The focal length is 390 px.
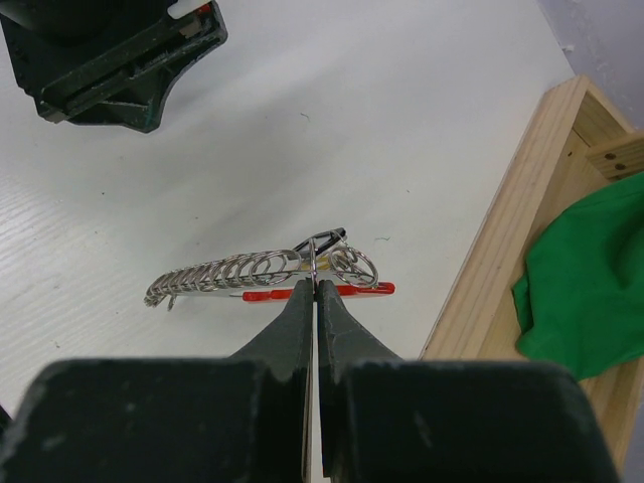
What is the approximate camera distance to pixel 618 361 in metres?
0.413

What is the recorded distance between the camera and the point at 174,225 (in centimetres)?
30.3

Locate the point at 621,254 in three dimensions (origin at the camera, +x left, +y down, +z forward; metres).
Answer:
(-0.310, 0.012, 0.402)

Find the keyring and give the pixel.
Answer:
[252,271]

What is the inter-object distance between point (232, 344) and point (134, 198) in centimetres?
13.5

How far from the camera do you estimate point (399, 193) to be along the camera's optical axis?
0.389m

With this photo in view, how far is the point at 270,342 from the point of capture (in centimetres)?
8.8

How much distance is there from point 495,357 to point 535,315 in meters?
0.060

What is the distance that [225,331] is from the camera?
1.013ft

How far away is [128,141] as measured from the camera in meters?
0.298

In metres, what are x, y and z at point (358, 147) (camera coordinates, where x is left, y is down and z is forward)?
(-0.035, -0.091, 0.376)

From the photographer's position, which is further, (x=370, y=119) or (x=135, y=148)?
(x=370, y=119)

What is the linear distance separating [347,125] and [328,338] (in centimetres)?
31.6

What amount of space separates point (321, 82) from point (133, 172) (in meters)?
0.188

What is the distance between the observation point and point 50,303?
266 mm

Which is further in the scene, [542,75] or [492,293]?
[542,75]

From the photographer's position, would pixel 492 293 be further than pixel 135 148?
Yes

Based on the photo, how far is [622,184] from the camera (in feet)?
1.150
